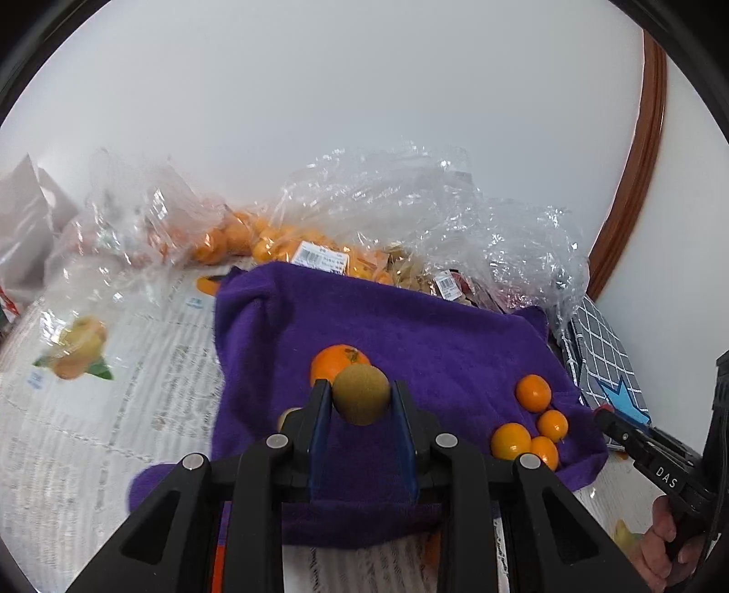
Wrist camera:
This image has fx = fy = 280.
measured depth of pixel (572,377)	285 millimeters
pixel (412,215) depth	351 millimeters
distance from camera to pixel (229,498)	62 millimeters
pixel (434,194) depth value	350 millimeters
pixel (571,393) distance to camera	236 millimeters
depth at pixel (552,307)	344 millimeters
